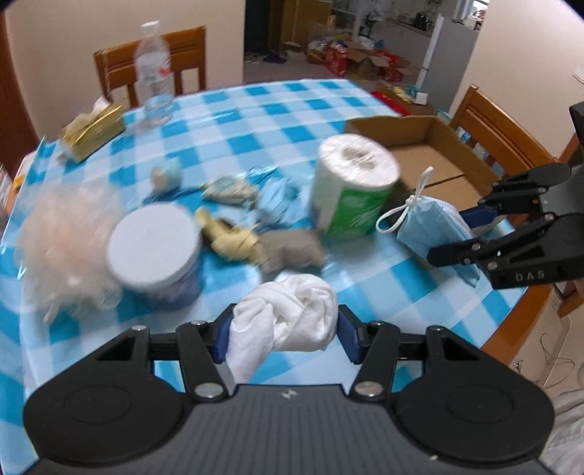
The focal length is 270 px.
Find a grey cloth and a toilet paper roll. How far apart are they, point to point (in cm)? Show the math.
Grey cloth: pixel (288, 248), depth ~ 30.6 cm
Toilet paper roll: pixel (356, 174), depth ~ 28.6 cm
Difference in the image plane ~ 11.0 cm
Depth difference = 30.6 - 28.6 = 2.0 cm
Straight-line distance = sqrt(difference in the image plane**2 + depth difference**2) = sqrt(11.0**2 + 2.0**2) = 11.2 cm
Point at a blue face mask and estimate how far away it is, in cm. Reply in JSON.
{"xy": [430, 223], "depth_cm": 18.7}
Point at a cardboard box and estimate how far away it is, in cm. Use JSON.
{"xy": [420, 142], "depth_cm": 52.0}
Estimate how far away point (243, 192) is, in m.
0.36
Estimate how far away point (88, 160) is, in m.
0.41
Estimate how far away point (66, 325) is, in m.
0.24
